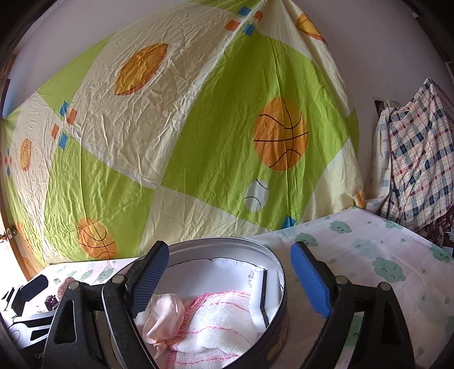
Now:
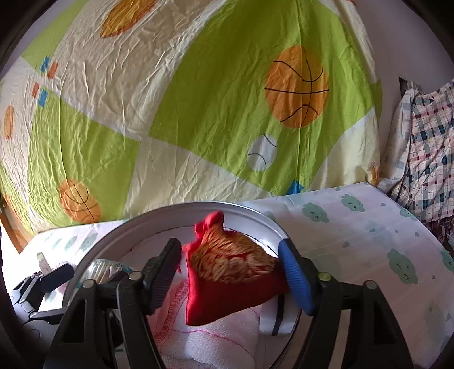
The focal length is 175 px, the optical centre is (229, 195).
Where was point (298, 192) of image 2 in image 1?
[291, 225]
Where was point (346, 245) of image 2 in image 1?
[333, 261]
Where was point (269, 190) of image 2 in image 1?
[266, 227]
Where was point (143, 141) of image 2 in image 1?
[157, 189]
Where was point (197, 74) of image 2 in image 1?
[198, 133]
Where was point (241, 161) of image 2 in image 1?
[239, 204]
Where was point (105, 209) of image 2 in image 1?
[121, 247]
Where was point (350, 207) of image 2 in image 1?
[338, 230]
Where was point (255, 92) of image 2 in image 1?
[246, 144]
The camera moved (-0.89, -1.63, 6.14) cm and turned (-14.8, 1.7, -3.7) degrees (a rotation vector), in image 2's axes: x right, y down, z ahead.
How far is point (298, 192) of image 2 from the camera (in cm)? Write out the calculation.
Match in image 1: (291, 225)
Lens distortion: small
Without the rotation = (291, 225) rotated by (14.8, -1.7, 3.7) degrees = (284, 183)
Disparity in x = 284 − 298 = -14 px
Pixels from centre = 284 − 229 = 55 px
Depth = (focal length × move right − pixels from centre × move ahead) ÷ disparity = (175 × (-0.89) − 55 × 6.14) ÷ (-14) = (-155.75 − 337.7) ÷ (-14) = -493.45 ÷ (-14) = 35.2 cm
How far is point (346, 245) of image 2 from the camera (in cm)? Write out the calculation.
Match in image 1: (333, 261)
Lens distortion: too large to triangulate
Estimated depth ≈ 20.5 cm
